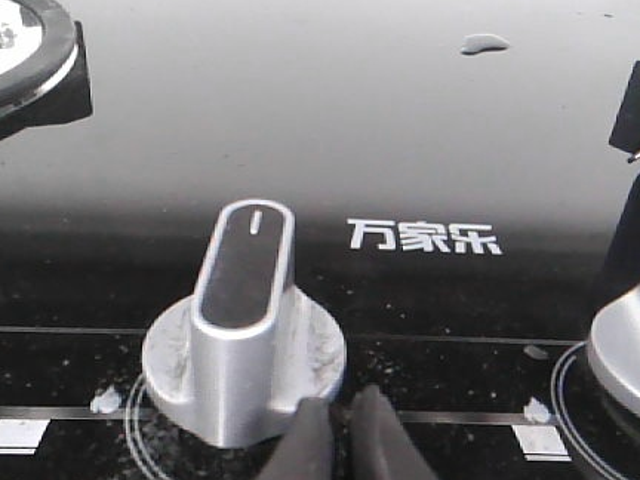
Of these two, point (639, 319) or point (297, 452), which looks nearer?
point (297, 452)

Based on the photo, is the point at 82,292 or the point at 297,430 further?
the point at 82,292

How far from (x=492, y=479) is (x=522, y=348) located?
0.045m

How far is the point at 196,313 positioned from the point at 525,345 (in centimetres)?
10.0

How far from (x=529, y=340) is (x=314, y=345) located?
0.068 meters

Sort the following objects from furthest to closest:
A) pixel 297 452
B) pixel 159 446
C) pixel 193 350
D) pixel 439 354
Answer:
pixel 439 354, pixel 159 446, pixel 193 350, pixel 297 452

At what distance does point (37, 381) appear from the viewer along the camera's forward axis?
0.175 meters

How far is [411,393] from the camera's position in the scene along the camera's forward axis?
179mm

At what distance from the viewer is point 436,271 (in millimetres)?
220

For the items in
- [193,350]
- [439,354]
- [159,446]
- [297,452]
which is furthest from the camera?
[439,354]

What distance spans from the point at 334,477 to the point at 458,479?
75 millimetres

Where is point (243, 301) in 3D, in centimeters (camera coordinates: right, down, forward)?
(-1.4, 1.2, 13.9)

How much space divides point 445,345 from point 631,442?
5.0 cm

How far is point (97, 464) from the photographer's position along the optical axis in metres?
0.157

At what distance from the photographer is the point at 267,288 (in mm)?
142

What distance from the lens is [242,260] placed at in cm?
14.9

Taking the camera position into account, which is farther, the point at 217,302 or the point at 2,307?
the point at 2,307

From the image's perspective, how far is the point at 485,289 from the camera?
215mm

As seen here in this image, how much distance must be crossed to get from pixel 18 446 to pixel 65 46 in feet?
0.682

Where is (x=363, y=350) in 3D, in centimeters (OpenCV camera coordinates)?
(1.1, 2.9, 19.0)

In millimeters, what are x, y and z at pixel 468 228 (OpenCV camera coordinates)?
(50, -4, 241)

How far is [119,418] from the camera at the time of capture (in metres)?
0.167

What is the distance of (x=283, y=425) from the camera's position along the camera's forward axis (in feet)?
0.480
